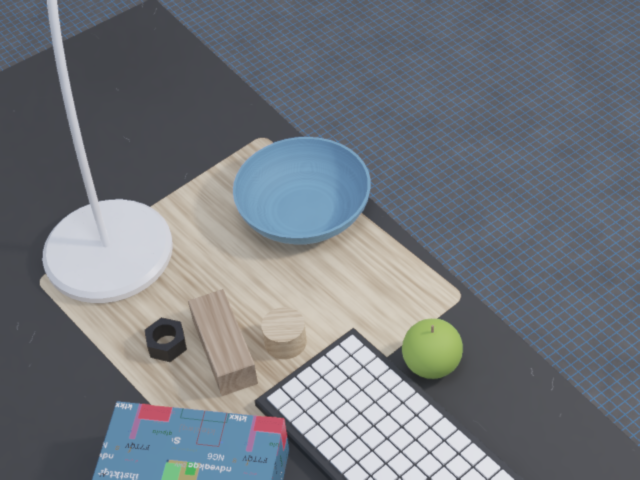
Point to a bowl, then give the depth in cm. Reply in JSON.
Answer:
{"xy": [301, 190], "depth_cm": 136.1}

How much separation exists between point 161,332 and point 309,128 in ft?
3.925

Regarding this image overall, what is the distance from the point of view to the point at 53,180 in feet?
4.606

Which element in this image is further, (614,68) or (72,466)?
(614,68)

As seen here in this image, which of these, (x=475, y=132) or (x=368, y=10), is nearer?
(x=475, y=132)

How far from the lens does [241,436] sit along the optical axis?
3.588 ft

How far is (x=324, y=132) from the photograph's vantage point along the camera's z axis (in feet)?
7.781

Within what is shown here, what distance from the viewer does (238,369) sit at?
3.832 feet

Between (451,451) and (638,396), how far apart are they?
2.971ft

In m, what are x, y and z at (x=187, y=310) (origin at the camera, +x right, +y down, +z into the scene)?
(-0.140, 0.075, 1.265)

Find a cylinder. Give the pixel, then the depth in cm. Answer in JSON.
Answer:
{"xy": [284, 333], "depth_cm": 119.9}

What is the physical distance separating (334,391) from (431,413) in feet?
0.319

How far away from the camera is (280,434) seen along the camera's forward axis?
3.586 ft

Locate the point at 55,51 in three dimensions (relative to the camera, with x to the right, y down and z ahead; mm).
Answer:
(-246, -175, 1109)

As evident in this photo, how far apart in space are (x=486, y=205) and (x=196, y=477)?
1.254m

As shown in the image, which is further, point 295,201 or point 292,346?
point 295,201

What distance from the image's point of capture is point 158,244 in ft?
4.277

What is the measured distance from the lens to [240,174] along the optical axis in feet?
4.373

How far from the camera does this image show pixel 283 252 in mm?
1308
